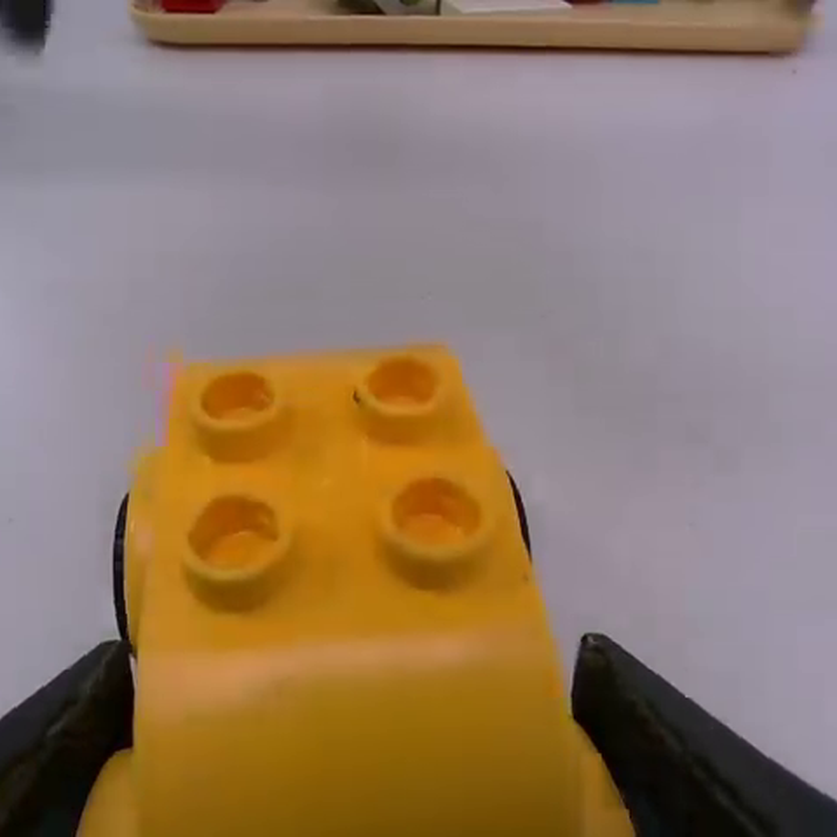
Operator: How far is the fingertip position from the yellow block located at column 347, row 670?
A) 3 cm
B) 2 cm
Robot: A) 3 cm
